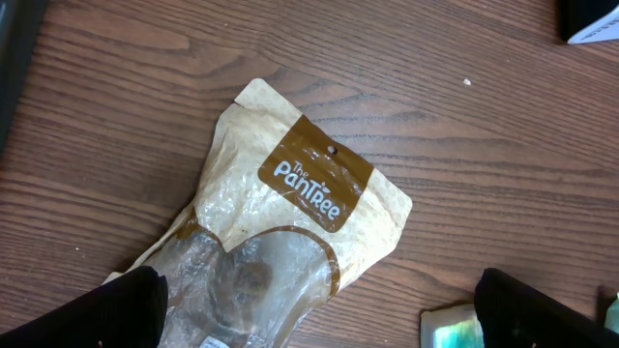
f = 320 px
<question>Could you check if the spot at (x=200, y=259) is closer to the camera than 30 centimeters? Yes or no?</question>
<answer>Yes</answer>
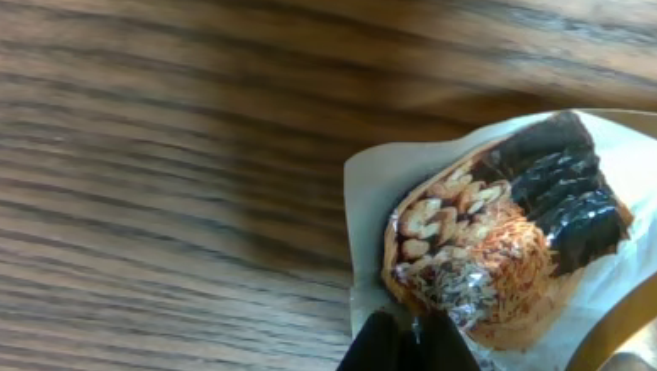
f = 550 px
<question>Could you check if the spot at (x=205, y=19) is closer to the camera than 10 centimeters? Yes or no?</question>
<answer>Yes</answer>
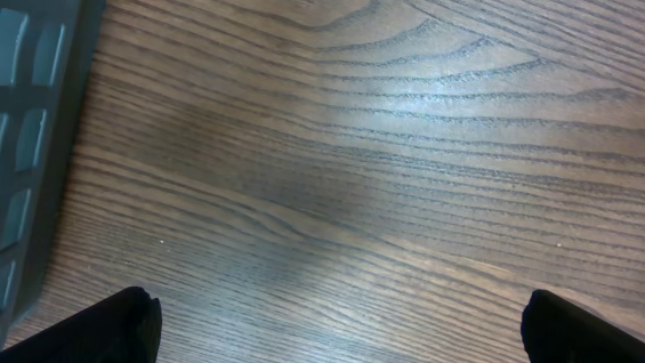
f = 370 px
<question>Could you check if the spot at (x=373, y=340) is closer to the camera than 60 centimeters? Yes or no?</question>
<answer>Yes</answer>
